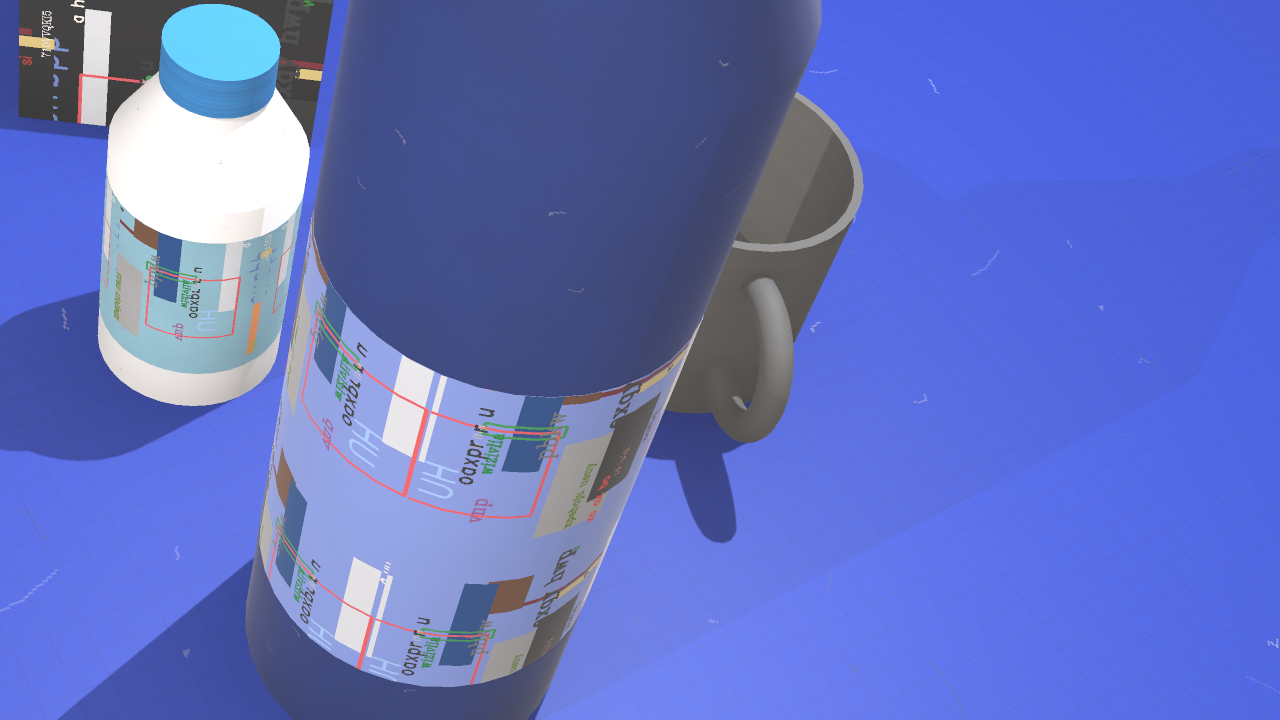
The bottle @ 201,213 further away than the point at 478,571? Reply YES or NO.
YES.

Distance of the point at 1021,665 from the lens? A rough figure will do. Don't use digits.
Five hundred sixty millimetres.

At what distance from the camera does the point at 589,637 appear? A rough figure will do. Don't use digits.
Five hundred twenty-seven millimetres.

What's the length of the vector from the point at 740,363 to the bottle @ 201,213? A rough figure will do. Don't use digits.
One hundred seventy-eight millimetres.

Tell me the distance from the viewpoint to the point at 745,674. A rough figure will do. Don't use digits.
Five hundred thirty-three millimetres.

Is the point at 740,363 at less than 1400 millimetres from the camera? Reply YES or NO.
YES.

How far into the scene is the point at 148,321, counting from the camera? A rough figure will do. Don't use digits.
Five hundred nineteen millimetres.

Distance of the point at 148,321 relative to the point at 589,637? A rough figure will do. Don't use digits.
One hundred fifty-three millimetres.

